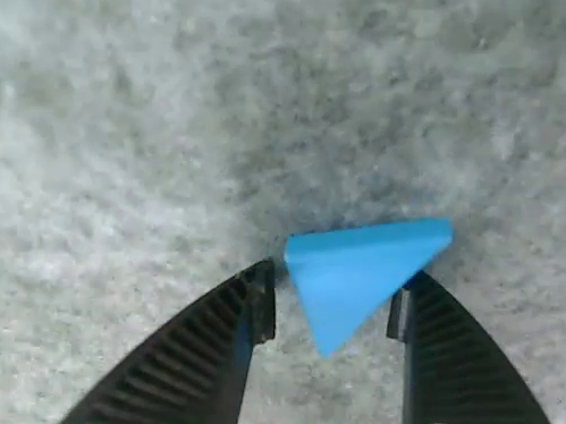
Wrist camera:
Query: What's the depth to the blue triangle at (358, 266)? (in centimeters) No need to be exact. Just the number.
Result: 10
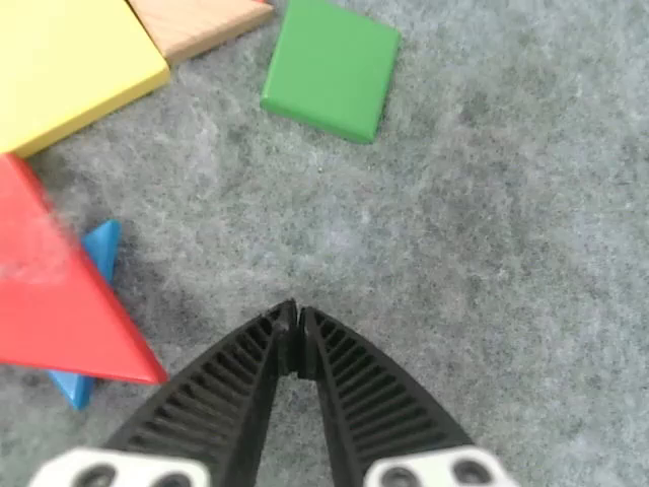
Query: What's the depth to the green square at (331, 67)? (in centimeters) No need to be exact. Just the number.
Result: 13
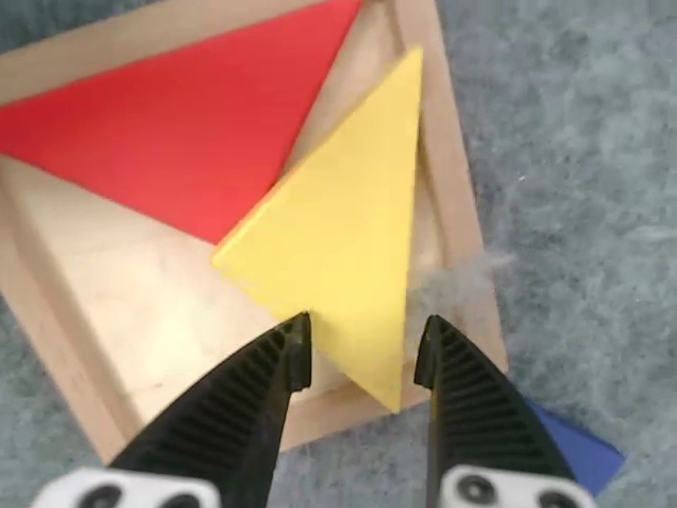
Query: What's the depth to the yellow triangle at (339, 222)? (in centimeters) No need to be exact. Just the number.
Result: 11
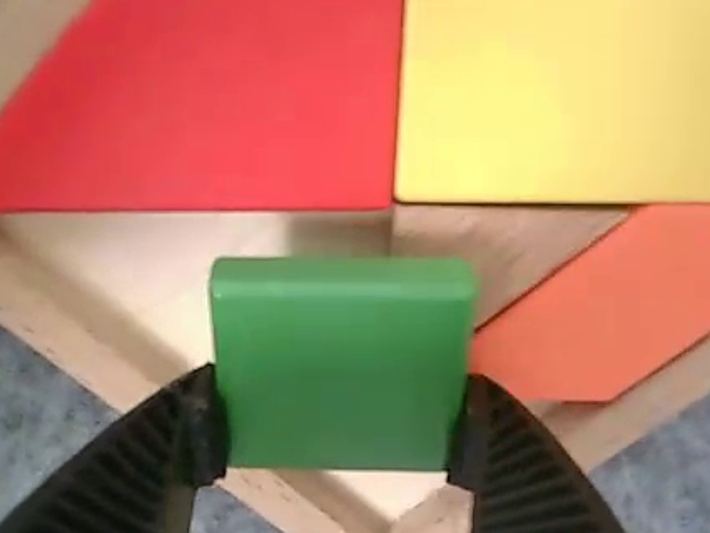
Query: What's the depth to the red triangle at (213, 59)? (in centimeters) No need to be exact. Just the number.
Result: 10
